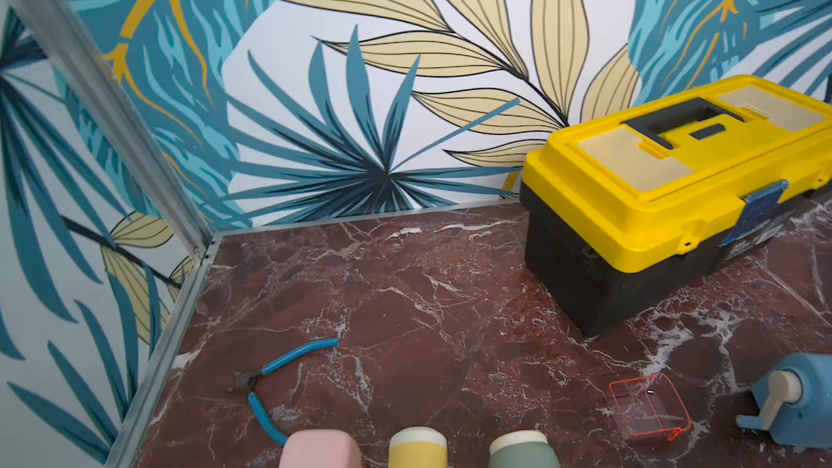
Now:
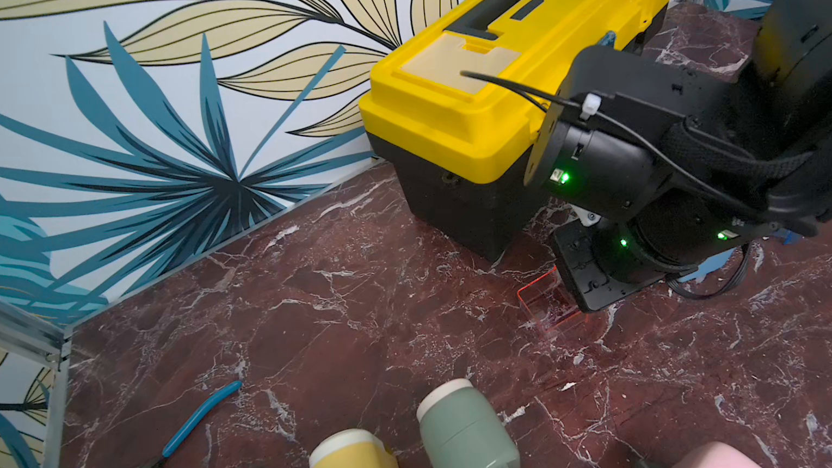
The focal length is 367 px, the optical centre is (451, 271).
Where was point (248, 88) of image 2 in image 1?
[431, 106]
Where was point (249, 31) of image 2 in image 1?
[453, 64]
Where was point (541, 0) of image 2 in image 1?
[722, 128]
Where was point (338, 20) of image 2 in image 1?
[525, 78]
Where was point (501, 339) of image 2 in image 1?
[576, 412]
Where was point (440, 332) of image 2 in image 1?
[519, 378]
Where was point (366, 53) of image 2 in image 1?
[536, 111]
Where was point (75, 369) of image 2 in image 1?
[215, 269]
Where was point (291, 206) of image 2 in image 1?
[418, 209]
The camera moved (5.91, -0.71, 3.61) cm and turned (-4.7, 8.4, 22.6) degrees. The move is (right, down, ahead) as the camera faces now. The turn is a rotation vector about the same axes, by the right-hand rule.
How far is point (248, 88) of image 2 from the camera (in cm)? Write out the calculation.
Match in image 1: (431, 106)
Lens distortion: small, but non-square pixels can throw off triangulation
Estimated depth ≈ 45.1 cm
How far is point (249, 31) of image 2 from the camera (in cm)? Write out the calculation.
Match in image 1: (453, 64)
Lens distortion: small, but non-square pixels can throw off triangulation
Estimated depth ≈ 42.0 cm
